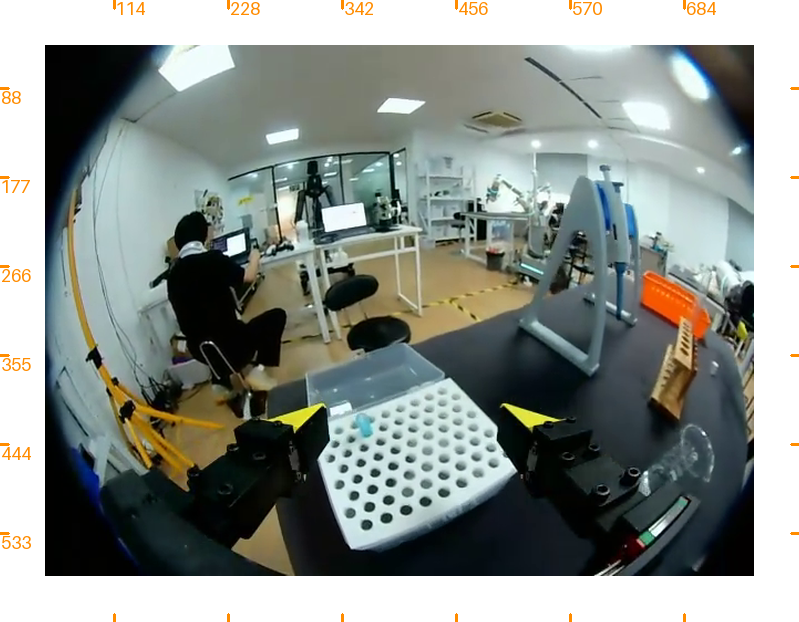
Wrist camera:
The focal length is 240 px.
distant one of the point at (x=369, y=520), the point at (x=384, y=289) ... the point at (x=384, y=289)
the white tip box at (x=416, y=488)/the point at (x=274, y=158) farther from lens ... the point at (x=274, y=158)
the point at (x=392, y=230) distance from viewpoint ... 167.7 centimeters
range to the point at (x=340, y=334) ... 186.1 centimeters
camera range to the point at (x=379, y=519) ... 10.0 centimeters
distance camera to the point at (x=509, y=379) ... 28.9 centimeters
